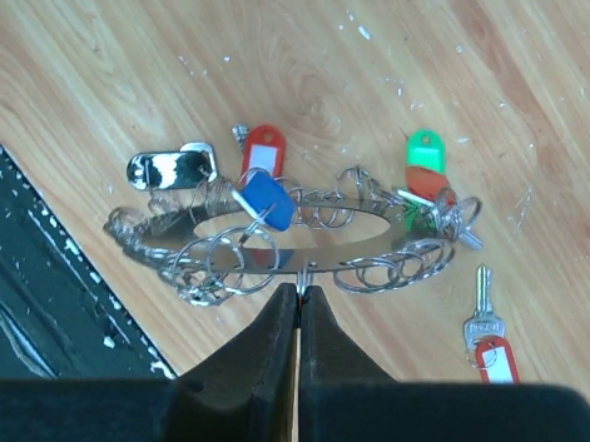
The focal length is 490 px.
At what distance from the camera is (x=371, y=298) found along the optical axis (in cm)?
29.4

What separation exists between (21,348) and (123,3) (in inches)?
8.65

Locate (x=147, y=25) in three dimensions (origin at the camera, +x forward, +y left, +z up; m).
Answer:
(0.281, 0.083, 0.110)

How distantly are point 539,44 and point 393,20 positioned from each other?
0.271ft

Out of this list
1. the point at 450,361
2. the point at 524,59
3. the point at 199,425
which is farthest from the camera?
the point at 450,361

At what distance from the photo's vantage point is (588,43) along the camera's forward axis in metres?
0.26

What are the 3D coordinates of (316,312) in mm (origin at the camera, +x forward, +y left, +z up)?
(116, -5, -22)

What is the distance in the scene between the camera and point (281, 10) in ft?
0.90

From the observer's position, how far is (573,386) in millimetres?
293

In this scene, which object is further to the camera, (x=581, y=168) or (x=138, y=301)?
(x=138, y=301)

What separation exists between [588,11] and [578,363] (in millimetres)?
208

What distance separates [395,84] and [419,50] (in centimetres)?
2.3

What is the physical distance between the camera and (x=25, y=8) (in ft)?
0.93

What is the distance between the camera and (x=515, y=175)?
0.28 m

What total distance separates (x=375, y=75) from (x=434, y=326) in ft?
0.50

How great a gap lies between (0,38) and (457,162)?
27.1 centimetres

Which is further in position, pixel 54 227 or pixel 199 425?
pixel 54 227

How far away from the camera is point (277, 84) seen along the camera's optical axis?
280 millimetres

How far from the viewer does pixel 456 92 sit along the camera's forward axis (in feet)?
0.90

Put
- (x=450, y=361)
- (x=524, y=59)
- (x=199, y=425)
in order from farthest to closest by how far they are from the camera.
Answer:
(x=450, y=361) → (x=524, y=59) → (x=199, y=425)

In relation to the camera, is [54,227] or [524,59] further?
[54,227]

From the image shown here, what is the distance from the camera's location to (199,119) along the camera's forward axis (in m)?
0.29

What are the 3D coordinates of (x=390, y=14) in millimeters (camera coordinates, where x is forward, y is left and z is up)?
(270, -53, 115)
